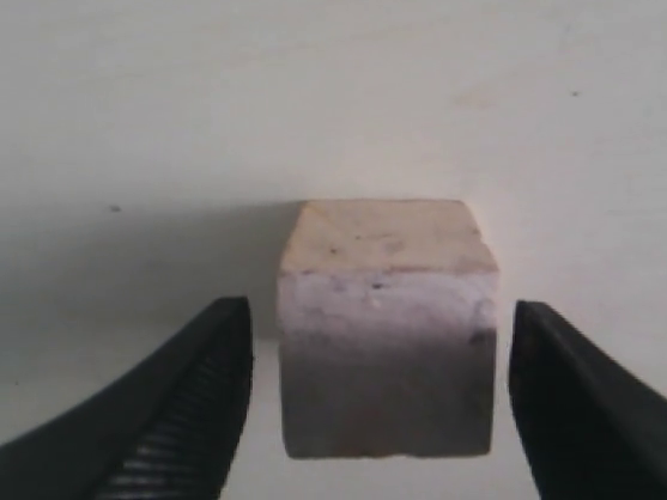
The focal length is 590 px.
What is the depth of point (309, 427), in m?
0.108
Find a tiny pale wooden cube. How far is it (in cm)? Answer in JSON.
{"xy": [390, 327], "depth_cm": 10.4}
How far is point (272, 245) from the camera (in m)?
0.145
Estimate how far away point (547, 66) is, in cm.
13.3
